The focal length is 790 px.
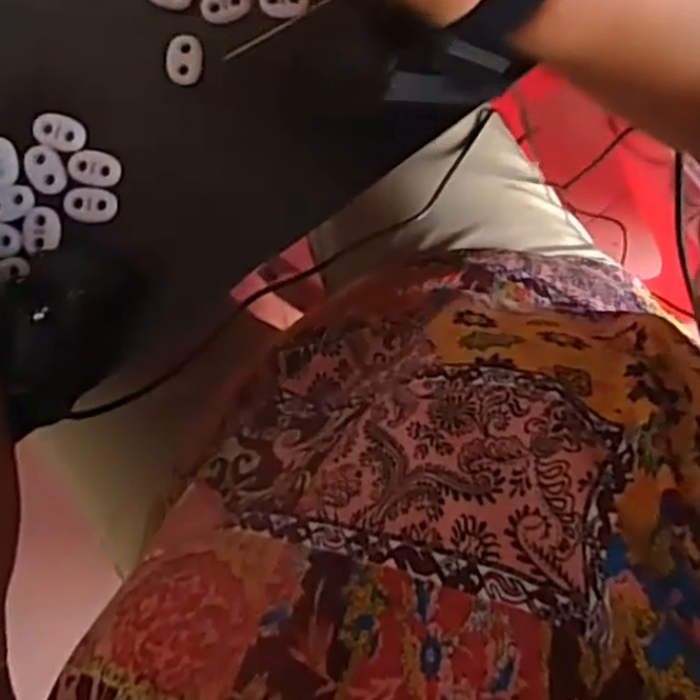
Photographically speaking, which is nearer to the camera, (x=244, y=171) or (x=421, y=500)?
(x=421, y=500)

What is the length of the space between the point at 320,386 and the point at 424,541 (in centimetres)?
13.8

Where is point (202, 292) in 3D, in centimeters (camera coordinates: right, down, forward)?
(-7.2, -3.2, 41.1)

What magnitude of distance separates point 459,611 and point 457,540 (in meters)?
0.020

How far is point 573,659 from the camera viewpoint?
0.217 metres

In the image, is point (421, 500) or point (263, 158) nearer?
point (421, 500)

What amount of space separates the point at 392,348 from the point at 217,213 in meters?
0.110

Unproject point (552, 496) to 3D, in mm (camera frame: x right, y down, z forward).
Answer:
(63, 43, 245)

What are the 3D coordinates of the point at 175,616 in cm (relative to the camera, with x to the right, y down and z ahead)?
(-5.8, 8.9, 30.0)

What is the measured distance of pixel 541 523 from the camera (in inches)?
9.72

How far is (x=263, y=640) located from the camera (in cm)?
27.7

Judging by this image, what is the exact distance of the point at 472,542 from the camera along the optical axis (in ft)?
0.833

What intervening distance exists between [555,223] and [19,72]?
34.4 centimetres

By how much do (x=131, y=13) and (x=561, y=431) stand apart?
26.8 cm

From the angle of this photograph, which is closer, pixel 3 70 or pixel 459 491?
pixel 459 491

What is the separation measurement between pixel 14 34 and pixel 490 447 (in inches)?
11.23

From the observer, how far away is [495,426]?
0.278m

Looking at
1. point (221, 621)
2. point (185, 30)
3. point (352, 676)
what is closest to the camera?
point (352, 676)

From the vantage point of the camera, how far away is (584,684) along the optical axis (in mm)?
211

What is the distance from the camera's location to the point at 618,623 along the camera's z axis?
21.2 cm

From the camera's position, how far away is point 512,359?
0.300 metres

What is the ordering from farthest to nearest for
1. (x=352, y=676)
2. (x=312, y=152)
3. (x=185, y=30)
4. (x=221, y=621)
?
(x=312, y=152)
(x=185, y=30)
(x=221, y=621)
(x=352, y=676)

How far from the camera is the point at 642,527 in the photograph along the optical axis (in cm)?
23.3
